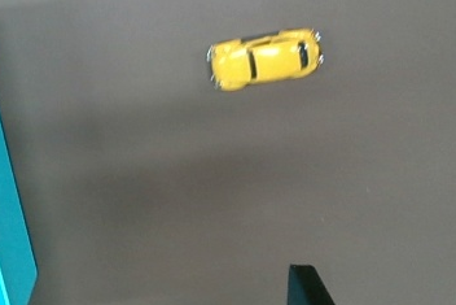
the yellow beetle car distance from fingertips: 33.9 cm
